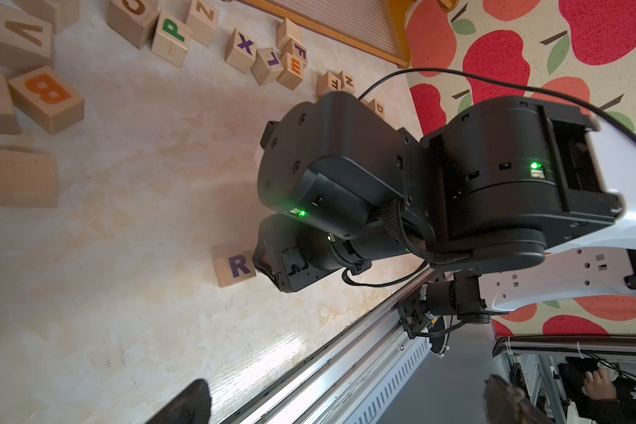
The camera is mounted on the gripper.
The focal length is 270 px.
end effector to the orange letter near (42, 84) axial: 6.6 in.
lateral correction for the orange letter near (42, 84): Left.
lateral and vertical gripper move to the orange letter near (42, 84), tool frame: 8.9 in to the left, 3.6 in up.
